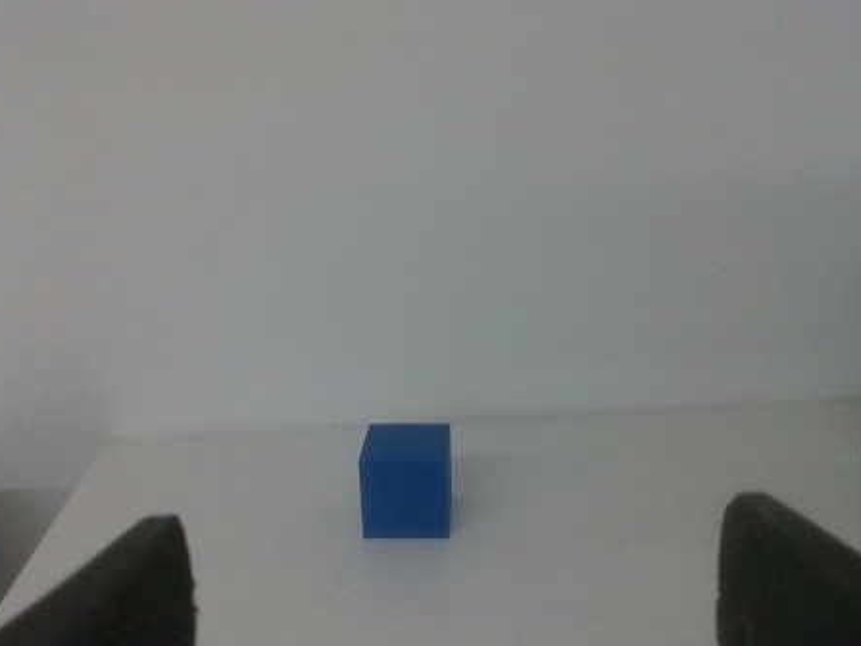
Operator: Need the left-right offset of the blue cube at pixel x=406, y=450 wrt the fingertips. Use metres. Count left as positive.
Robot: +0.019
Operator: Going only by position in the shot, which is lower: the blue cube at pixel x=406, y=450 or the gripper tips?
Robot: the gripper tips
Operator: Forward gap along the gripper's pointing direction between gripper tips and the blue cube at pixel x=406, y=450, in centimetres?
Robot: 35.1
